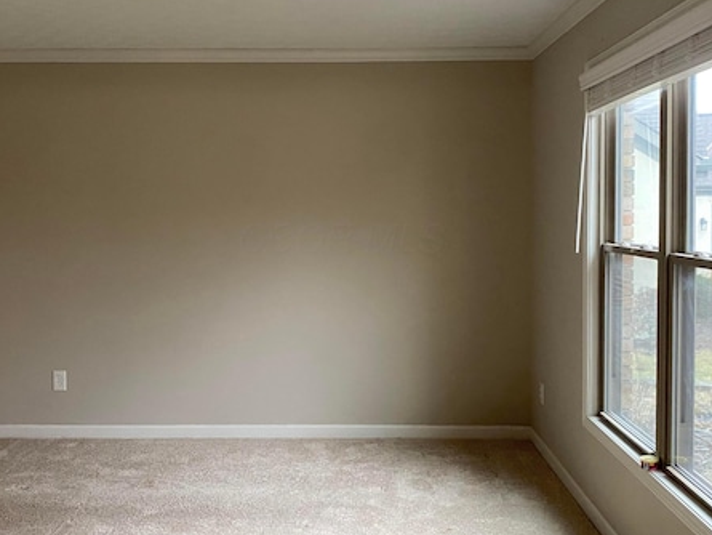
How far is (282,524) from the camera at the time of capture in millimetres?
3007

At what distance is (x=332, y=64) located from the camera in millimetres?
4008

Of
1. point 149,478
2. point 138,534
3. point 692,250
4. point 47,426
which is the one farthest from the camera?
point 47,426

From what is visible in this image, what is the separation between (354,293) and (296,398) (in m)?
0.78

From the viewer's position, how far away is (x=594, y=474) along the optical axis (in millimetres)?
3042

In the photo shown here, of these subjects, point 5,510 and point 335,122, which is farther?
point 335,122

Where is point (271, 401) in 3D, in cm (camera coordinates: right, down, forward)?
(-56, 87, 417)

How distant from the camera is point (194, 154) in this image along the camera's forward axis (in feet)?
13.3

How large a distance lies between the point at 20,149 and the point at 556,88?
334cm

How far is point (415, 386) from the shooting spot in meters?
4.17

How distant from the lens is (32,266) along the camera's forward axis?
4.09 metres

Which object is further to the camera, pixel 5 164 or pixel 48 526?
pixel 5 164

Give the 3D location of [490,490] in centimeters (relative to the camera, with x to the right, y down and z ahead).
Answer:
(70, 116, 338)

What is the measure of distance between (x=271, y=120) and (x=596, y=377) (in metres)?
2.44

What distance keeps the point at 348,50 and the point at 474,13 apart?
3.15 feet

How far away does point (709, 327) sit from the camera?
213cm

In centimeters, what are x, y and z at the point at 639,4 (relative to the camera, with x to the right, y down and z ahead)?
(111, -103, 246)

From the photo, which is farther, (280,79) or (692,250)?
(280,79)

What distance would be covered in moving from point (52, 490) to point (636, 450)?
2.85m

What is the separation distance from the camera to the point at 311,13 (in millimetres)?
3229

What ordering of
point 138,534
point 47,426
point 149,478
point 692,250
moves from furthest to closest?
point 47,426, point 149,478, point 138,534, point 692,250

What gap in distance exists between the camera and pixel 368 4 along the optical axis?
3078 mm

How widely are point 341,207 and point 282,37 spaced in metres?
1.10
